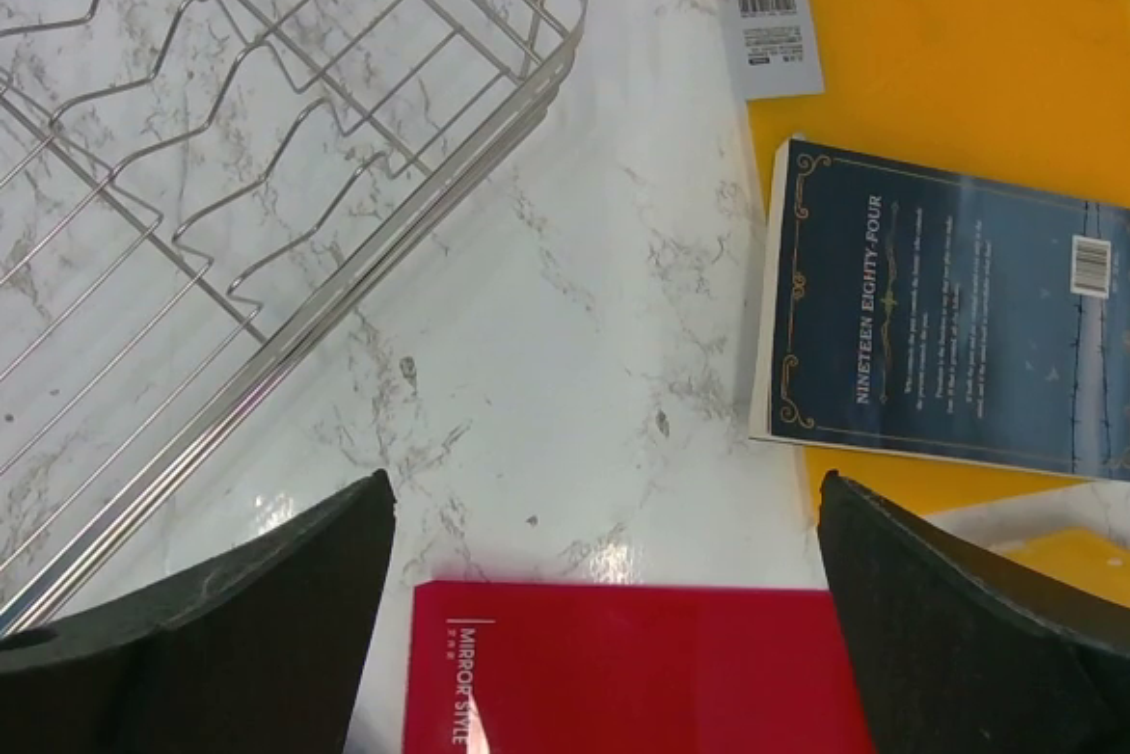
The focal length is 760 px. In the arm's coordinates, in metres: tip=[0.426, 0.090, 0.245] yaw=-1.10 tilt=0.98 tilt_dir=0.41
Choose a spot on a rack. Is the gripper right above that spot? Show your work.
Rack: pixel (251, 137)
Going straight down, the gripper lands at: (566, 483)
Error right in the image ≈ -0.158 m
Error up in the image ≈ 0.171 m
Image right, in the arm's axes = (cos(yaw), sin(yaw)) = (cos(-1.10), sin(-1.10)) = (0.454, -0.891)
Image up, in the arm's axes = (-sin(yaw), cos(yaw)) = (0.891, 0.454)
Move = error right * image right + error up * image up = -0.158 * (0.454, -0.891) + 0.171 * (0.891, 0.454) = (0.081, 0.218) m
New position = tip + move = (0.426, 0.090) + (0.081, 0.218) = (0.507, 0.308) m
Length of the move = sqrt(0.081^2 + 0.218^2) = 0.233 m
Lined up (within 0.02 m)? 0.233 >= 0.02, so no
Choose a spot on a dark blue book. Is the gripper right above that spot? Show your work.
Dark blue book: pixel (955, 311)
Going straight down, the gripper lands at: (566, 483)
Error right in the image ≈ 0.191 m
Error up in the image ≈ 0.085 m
Image right, in the arm's axes = (cos(yaw), sin(yaw)) = (cos(-1.10), sin(-1.10)) = (0.454, -0.891)
Image up, in the arm's axes = (-sin(yaw), cos(yaw)) = (0.891, 0.454)
Move = error right * image right + error up * image up = 0.191 * (0.454, -0.891) + 0.085 * (0.891, 0.454) = (0.162, -0.132) m
New position = tip + move = (0.426, 0.090) + (0.162, -0.132) = (0.588, -0.042) m
Length of the move = sqrt(0.162^2 + (-0.132)^2) = 0.209 m
Lined up (within 0.02 m)? 0.209 >= 0.02, so no
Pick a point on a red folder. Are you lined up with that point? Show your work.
Red folder: pixel (637, 716)
Going straight down, the gripper lands at: (566, 483)
Error right in the image ≈ 0.034 m
Error up in the image ≈ -0.112 m
Image right, in the arm's axes = (cos(yaw), sin(yaw)) = (cos(-1.10), sin(-1.10)) = (0.454, -0.891)
Image up, in the arm's axes = (-sin(yaw), cos(yaw)) = (0.891, 0.454)
Move = error right * image right + error up * image up = 0.034 * (0.454, -0.891) + (-0.112) * (0.891, 0.454) = (-0.084, -0.081) m
New position = tip + move = (0.426, 0.090) + (-0.084, -0.081) = (0.342, 0.009) m
Length of the move = sqrt((-0.084)^2 + (-0.081)^2) = 0.117 m
Lined up (within 0.02 m)? 0.117 >= 0.02, so no
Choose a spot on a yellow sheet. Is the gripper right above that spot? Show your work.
Yellow sheet: pixel (926, 41)
Going straight down, the gripper lands at: (566, 483)
Error right in the image ≈ 0.192 m
Error up in the image ≈ 0.237 m
Image right, in the arm's axes = (cos(yaw), sin(yaw)) = (cos(-1.10), sin(-1.10)) = (0.454, -0.891)
Image up, in the arm's axes = (-sin(yaw), cos(yaw)) = (0.891, 0.454)
Move = error right * image right + error up * image up = 0.192 * (0.454, -0.891) + 0.237 * (0.891, 0.454) = (0.298, -0.063) m
New position = tip + move = (0.426, 0.090) + (0.298, -0.063) = (0.724, 0.027) m
Length of the move = sqrt(0.298^2 + (-0.063)^2) = 0.305 m
Lined up (within 0.02 m)? 0.305 >= 0.02, so no
